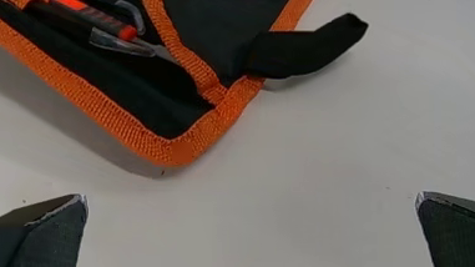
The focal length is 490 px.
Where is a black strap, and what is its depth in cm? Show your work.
Pixel: (279, 55)
Opposite edges: (302, 31), (311, 73)
Span in the image = √((311 − 302)² + (73 − 31)²) = 43 px
True span ≈ 1.6 cm
Depth = focal length × true span / span in the image = 490 × 1.6 / 43 = 18.2 cm
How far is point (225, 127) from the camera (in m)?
0.173
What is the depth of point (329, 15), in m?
0.233
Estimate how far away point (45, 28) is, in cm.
17.8
